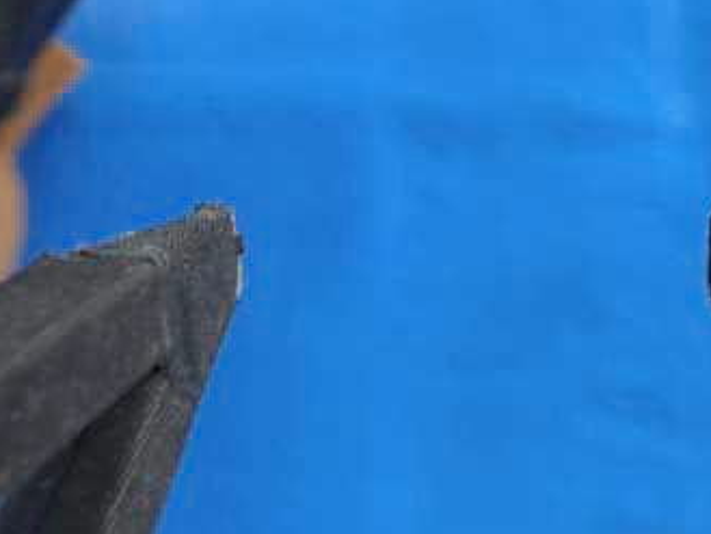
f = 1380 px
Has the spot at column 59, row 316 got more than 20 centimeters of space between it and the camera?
No
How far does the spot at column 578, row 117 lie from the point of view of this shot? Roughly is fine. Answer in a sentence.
In this image, the depth of the spot at column 578, row 117 is roughly 42 centimeters.
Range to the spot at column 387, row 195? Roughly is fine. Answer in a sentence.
The spot at column 387, row 195 is at a depth of 41 centimeters.
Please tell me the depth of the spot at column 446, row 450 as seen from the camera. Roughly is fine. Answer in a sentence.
The spot at column 446, row 450 has a depth from the camera of 36 centimeters.
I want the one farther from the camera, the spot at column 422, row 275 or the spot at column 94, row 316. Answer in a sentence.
Depth comparison of the spot at column 422, row 275 and the spot at column 94, row 316: the farther is the spot at column 422, row 275.
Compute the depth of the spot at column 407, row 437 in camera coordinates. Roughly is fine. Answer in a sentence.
As far as I can tell, the spot at column 407, row 437 is 37 centimeters from the camera.
